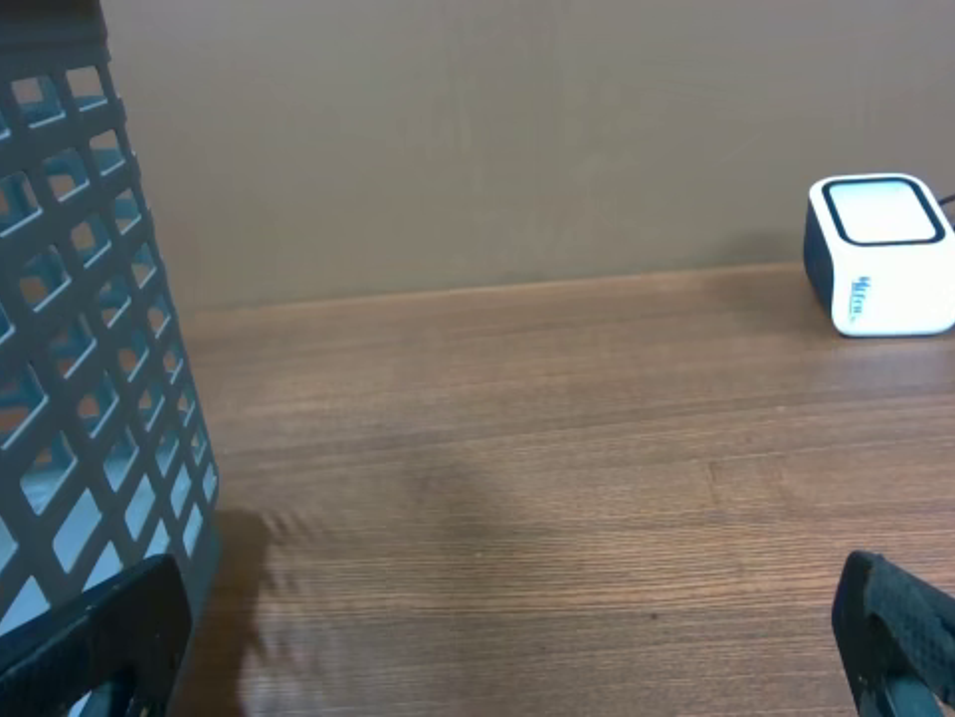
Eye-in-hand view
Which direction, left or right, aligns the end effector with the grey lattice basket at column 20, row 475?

Left.

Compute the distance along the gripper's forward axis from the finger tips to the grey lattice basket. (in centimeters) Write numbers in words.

Seven centimetres.

